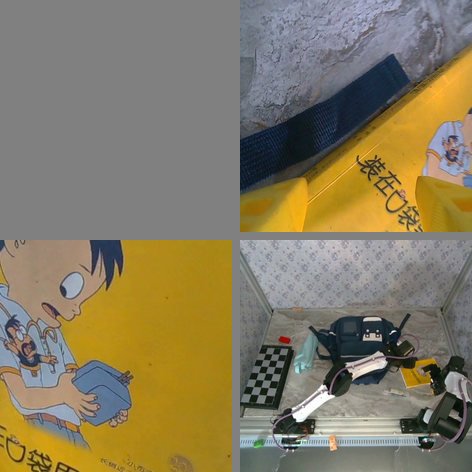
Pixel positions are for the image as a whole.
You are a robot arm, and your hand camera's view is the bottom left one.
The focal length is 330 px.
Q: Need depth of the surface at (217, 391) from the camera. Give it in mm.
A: around 93 mm
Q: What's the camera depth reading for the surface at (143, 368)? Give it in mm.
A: around 105 mm
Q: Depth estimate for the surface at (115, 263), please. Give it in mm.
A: around 98 mm
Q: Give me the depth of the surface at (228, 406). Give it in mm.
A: around 93 mm
